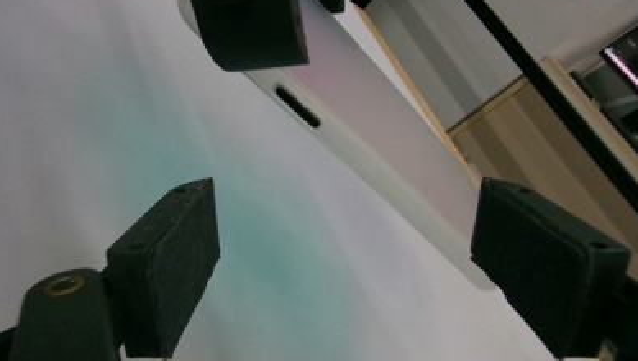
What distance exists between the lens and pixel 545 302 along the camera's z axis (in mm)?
75

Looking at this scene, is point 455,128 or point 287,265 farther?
point 455,128

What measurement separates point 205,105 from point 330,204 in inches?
4.08

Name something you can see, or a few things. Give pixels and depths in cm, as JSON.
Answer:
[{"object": "case", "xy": [379, 114], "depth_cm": 13.9}]

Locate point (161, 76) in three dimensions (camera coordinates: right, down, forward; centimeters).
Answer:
(-9.4, -6.2, 21.0)

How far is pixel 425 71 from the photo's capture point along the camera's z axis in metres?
1.483

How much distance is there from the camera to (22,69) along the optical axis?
0.521 ft

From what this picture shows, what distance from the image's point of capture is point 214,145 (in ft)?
0.682

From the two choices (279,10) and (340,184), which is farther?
(340,184)

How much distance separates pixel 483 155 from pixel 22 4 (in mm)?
1464

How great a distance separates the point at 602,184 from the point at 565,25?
0.530 metres

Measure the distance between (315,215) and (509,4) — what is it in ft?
4.486

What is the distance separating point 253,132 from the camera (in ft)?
0.773

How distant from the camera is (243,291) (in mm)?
170

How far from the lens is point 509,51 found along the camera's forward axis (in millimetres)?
1016

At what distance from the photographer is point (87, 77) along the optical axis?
178 mm

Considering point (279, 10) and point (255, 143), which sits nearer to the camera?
point (279, 10)

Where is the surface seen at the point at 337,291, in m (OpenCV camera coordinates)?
(0.010, 0.064, 0.207)
